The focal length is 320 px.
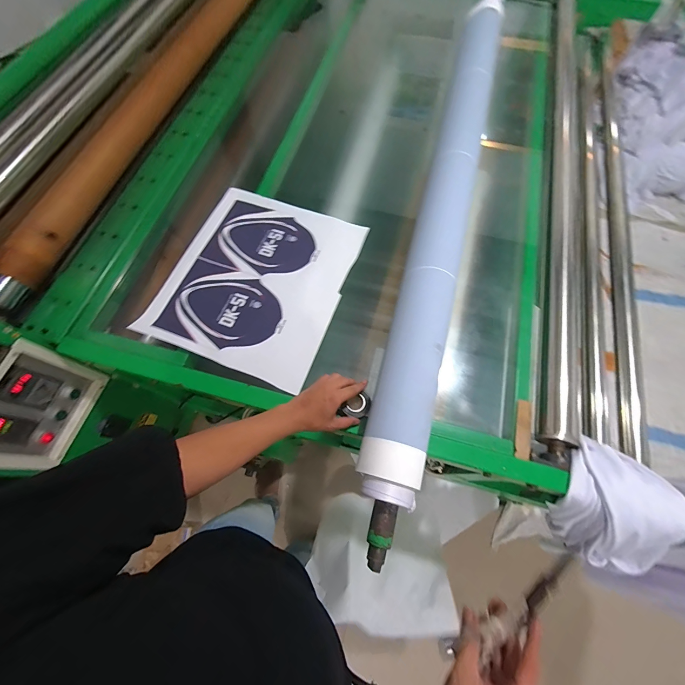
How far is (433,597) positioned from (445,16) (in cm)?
291.5

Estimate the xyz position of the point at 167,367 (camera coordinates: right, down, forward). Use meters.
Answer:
(-0.365, 0.051, 0.665)

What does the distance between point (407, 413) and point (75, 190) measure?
94.4 centimetres

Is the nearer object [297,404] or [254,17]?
[297,404]

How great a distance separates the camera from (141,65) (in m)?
0.882

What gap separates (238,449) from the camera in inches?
18.44

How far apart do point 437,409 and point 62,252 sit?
0.940m

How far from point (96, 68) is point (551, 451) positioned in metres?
1.351

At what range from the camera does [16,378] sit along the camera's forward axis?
0.646m

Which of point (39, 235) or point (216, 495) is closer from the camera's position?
point (39, 235)

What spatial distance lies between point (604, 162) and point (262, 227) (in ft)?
3.580

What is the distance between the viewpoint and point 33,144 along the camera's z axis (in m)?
0.678

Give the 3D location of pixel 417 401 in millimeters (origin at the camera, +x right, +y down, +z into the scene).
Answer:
(136, 108, 578)

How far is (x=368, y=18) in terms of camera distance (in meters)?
1.888

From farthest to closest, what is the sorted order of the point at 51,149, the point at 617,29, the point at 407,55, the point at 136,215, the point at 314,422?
the point at 407,55, the point at 617,29, the point at 136,215, the point at 51,149, the point at 314,422

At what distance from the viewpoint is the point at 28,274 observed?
72.3 centimetres

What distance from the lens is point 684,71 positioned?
4.846 ft

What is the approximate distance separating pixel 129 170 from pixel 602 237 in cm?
134.6

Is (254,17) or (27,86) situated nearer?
(27,86)

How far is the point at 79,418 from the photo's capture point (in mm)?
802

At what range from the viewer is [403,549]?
0.951m

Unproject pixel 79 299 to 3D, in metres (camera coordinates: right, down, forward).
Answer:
(-0.613, -0.101, 0.742)

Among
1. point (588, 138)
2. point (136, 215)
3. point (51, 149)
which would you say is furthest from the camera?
point (588, 138)
